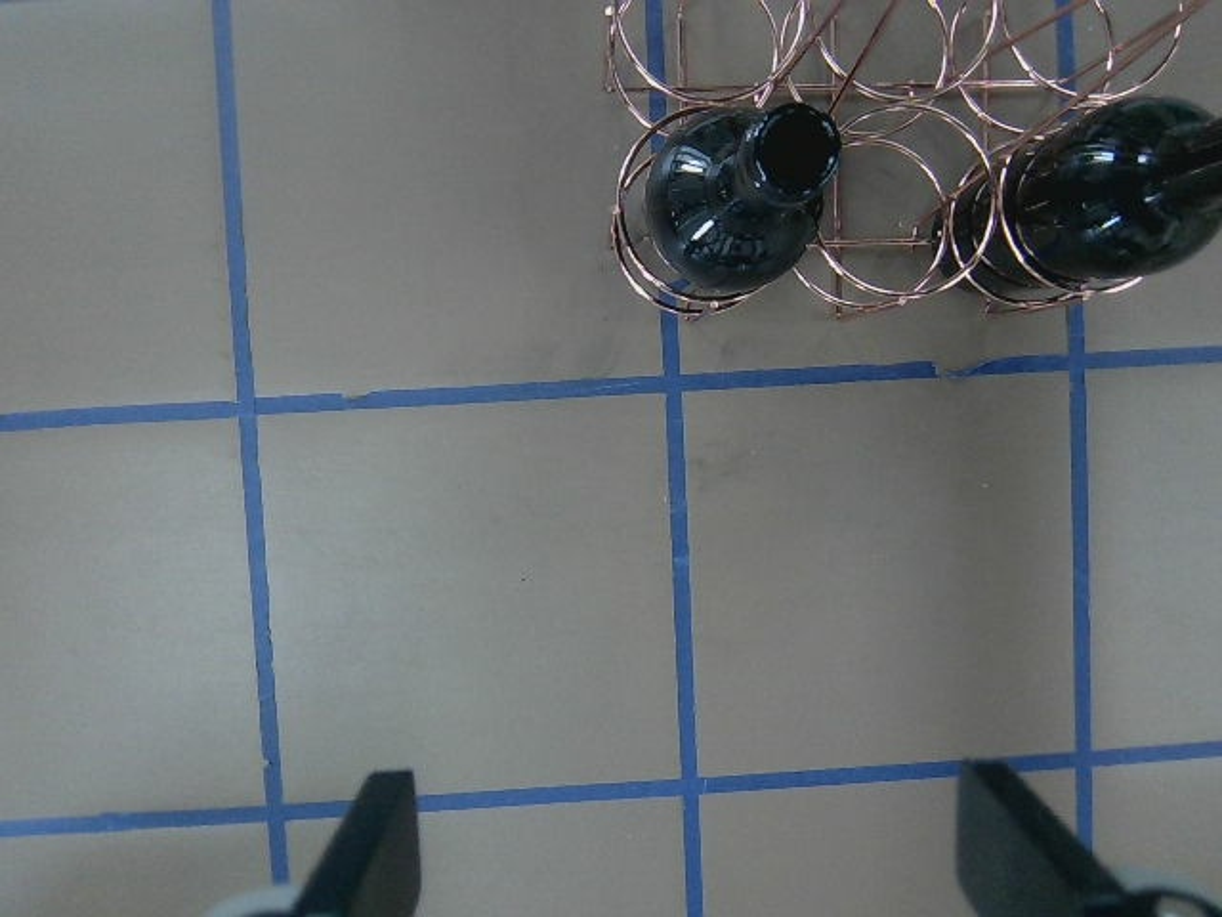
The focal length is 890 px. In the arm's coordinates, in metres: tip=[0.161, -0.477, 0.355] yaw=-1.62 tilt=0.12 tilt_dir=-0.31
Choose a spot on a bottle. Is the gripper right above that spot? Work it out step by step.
Bottle: at (770, 157)
Spot straight below the gripper: (620, 560)
Error right in the picture ≈ 0.039 m
Error up in the picture ≈ 0.145 m
Picture right, in the arm's axes = (cos(yaw), sin(yaw)) = (cos(-1.62), sin(-1.62)) = (-0.049, -0.999)
Picture up, in the arm's axes = (-sin(yaw), cos(yaw)) = (0.999, -0.049)
Move = error right * picture right + error up * picture up = 0.039 * (-0.049, -0.999) + 0.145 * (0.999, -0.049) = (0.143, -0.046) m
Goal = tip + move = (0.161, -0.477) + (0.143, -0.046) = (0.304, -0.523) m
Distance to move = sqrt(0.143^2 + (-0.046)^2) = 0.150 m
Lined up (within 0.02 m)? 0.150 >= 0.02, so no
